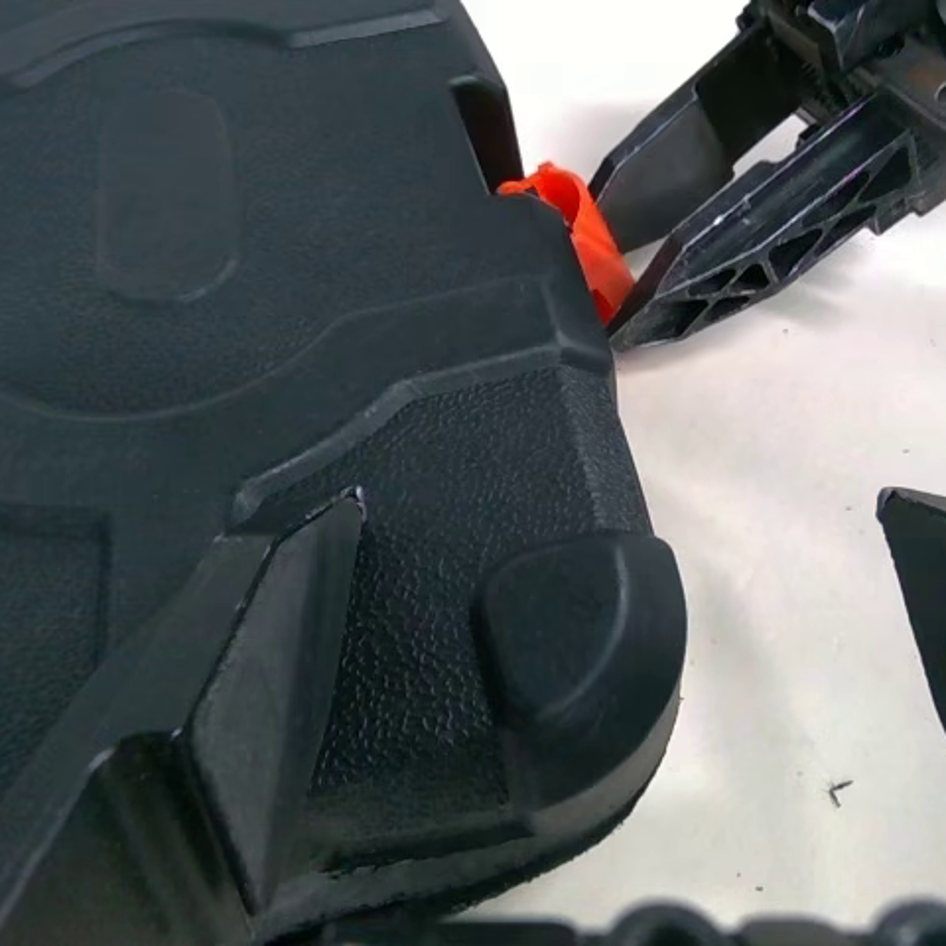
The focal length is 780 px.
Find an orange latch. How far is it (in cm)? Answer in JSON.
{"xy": [586, 217], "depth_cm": 17.2}
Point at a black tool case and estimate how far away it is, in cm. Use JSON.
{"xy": [310, 606], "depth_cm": 8.4}
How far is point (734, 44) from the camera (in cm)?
18.5
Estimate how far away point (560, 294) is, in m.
0.12
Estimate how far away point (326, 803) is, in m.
0.09
